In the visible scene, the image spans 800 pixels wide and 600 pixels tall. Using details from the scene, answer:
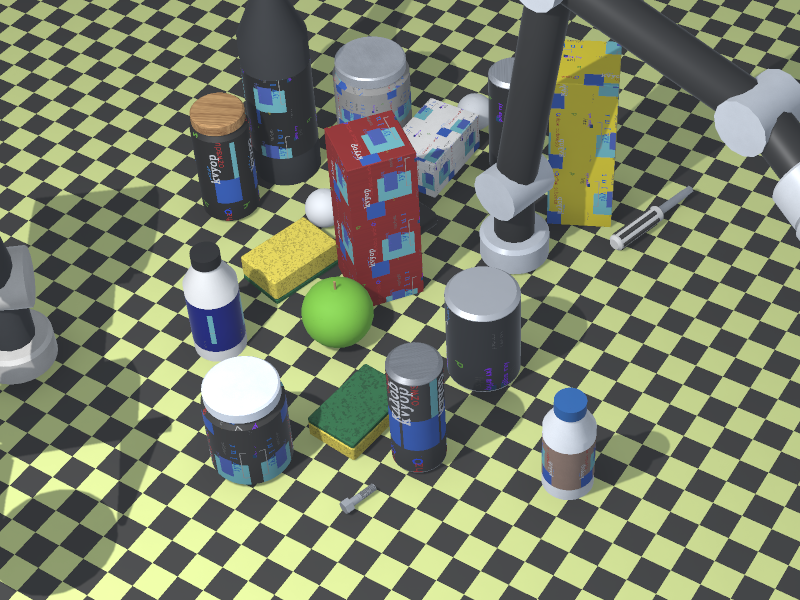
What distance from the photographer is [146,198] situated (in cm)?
189.5

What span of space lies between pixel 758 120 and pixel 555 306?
1.206 ft

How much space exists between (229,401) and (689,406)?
45.3 cm

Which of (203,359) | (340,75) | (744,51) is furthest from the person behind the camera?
(744,51)

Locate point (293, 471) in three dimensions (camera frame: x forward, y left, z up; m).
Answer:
(1.614, 0.102, -0.165)

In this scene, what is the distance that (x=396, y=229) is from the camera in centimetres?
169.5

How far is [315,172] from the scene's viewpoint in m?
1.909

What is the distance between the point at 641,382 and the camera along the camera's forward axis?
1.671 metres

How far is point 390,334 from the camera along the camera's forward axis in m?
1.732

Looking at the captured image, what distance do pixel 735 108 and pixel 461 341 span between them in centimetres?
34.9

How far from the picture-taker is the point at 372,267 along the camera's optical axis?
5.644 feet

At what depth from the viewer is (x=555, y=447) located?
1525mm

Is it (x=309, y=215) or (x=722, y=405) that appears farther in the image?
(x=309, y=215)

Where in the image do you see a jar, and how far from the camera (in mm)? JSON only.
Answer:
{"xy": [246, 420], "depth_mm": 1536}

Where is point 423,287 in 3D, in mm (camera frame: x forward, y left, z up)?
(1768, -25, 13)

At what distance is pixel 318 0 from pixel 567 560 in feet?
2.979

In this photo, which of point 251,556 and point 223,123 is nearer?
point 251,556

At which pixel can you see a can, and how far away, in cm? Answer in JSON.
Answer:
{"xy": [483, 328], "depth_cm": 160.0}

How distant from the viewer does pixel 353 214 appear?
1660mm
